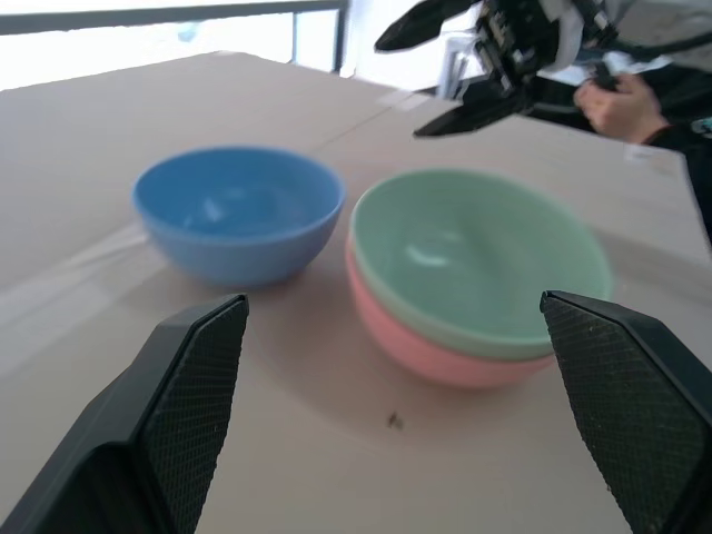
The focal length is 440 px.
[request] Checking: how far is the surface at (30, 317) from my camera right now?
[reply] 26.8 centimeters.
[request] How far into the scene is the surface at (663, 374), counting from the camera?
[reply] 6.4 centimeters.
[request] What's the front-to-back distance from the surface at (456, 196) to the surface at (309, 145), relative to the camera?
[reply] 20.6 centimeters.
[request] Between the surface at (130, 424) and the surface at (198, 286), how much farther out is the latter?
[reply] 24.1 centimeters.
